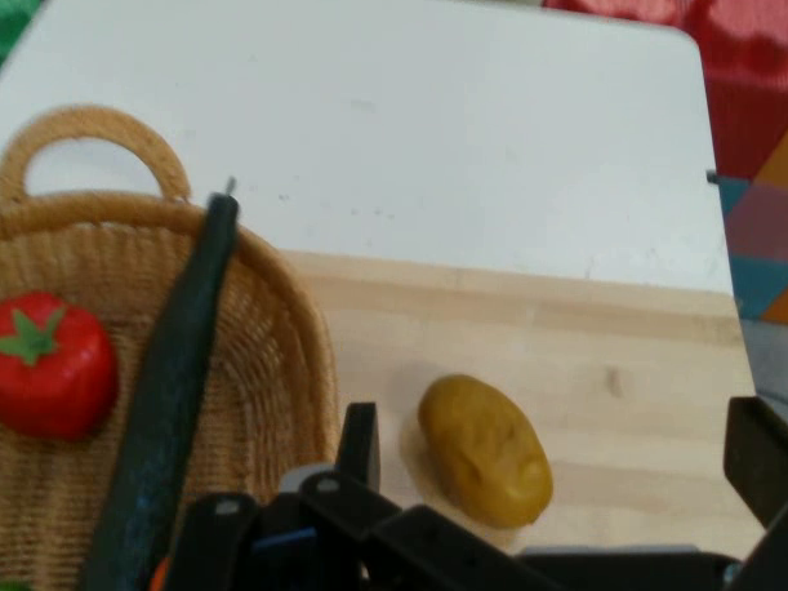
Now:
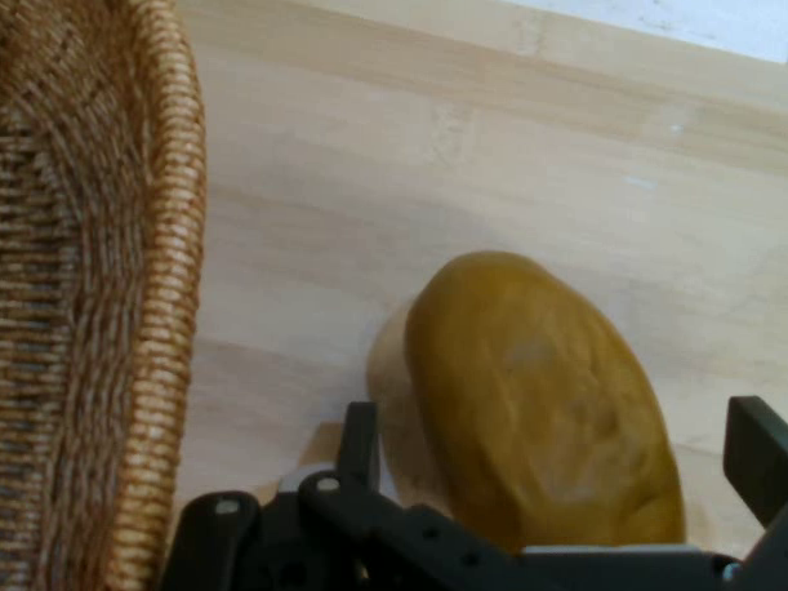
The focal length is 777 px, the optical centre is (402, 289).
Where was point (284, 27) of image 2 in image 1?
[331, 290]
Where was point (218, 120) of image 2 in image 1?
hidden
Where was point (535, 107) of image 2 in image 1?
[461, 313]
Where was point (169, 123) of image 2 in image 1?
[315, 333]
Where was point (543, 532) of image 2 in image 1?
[487, 478]
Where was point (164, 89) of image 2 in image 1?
[311, 321]
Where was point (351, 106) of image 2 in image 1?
[370, 323]
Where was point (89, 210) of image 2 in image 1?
[255, 385]
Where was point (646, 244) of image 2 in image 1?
[525, 372]
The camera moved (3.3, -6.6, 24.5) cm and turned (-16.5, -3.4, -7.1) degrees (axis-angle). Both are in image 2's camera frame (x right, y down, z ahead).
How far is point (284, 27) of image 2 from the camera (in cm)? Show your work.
Same point in image 1: (331, 290)
Lens distortion: small
Without the rotation = (331, 290) rotated by (16.5, 3.4, 7.1) degrees = (390, 54)
Shift in x = 390 - 284 = 106 px
Pixels from centre = 390 - 402 = -12 px
Depth = (focal length * move right - pixels from centre * move ahead) / shift = (777 * 3.3 - (-12) * 24.5) / 106 = (2564.1 - (-294)) / 106 = 2858.1 / 106 = 27.0 cm
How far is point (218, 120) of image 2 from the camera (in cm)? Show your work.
Same point in image 1: hidden, so can't triangulate
Depth ≈ 25.6 cm
